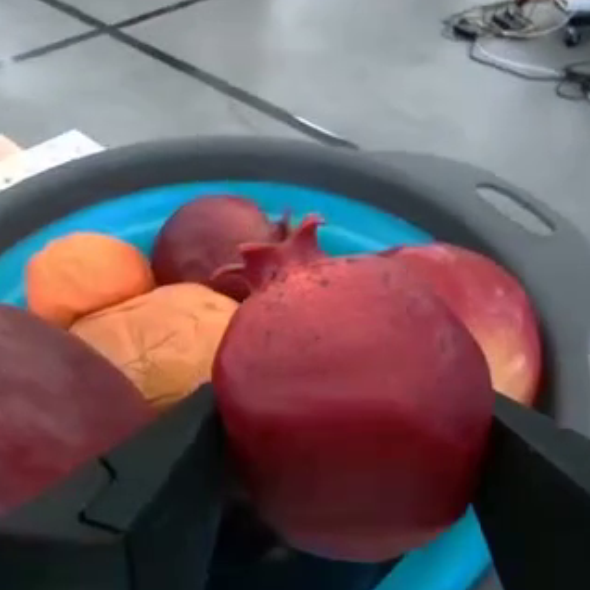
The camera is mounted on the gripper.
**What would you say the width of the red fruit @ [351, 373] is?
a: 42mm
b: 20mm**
a

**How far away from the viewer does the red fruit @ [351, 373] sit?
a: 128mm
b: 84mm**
b

